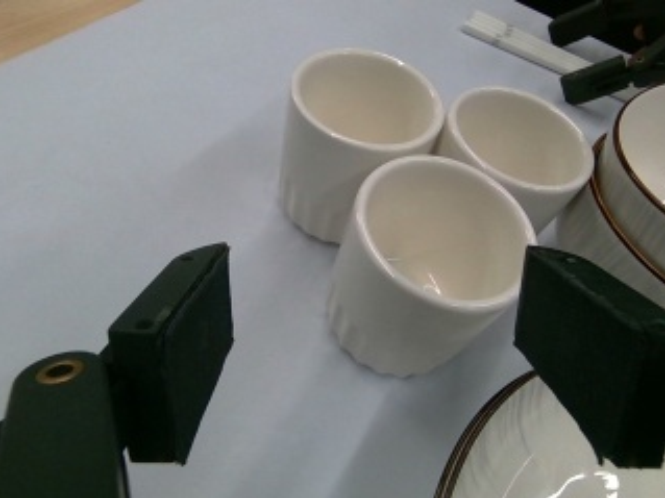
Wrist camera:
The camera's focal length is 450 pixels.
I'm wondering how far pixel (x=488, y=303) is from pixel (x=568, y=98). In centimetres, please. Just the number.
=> 25.9
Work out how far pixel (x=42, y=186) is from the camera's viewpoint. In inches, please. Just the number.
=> 8.4
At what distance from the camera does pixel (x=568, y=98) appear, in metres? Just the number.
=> 0.325
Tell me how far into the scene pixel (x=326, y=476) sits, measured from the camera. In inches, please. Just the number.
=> 6.4
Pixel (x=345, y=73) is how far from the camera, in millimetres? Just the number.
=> 202
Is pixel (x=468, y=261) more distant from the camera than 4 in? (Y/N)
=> Y
